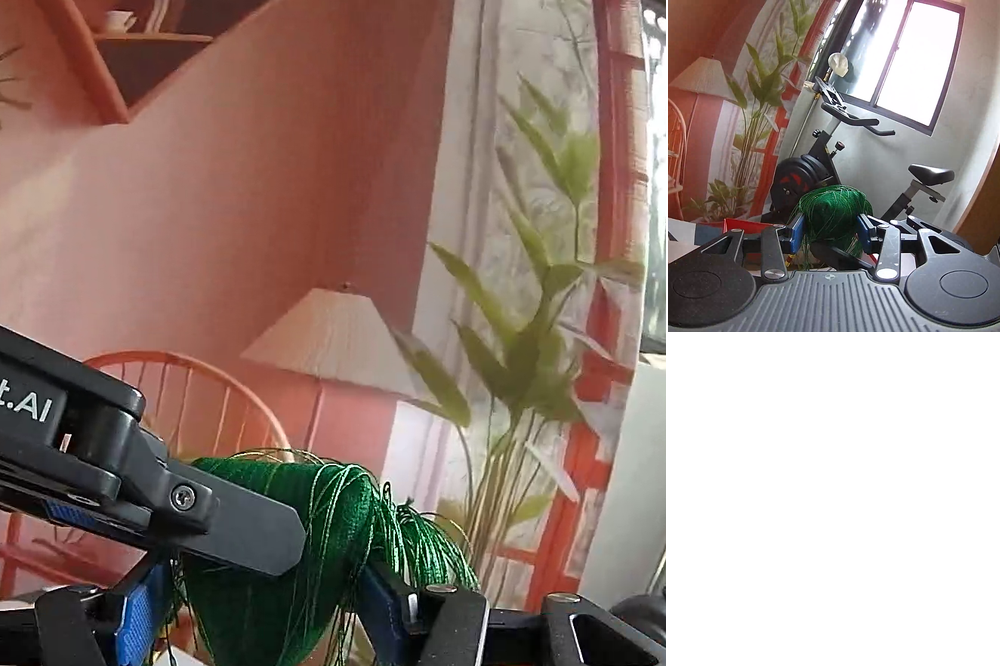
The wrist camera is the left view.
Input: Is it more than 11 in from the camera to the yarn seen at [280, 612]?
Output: No
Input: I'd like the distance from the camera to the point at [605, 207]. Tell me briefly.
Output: Roughly 33.1 in from the viewpoint.
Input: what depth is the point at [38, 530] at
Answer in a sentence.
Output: The camera is 29.0 in from the point at [38, 530].
